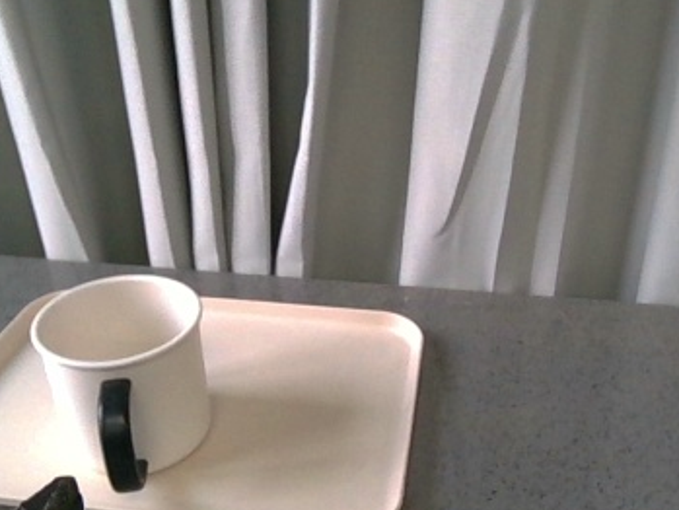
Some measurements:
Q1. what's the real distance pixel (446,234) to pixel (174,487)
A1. About 28.7 cm, straight-line.

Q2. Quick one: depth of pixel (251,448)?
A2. 47.1 cm from the camera.

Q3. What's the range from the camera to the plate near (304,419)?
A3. 49.6 cm from the camera.

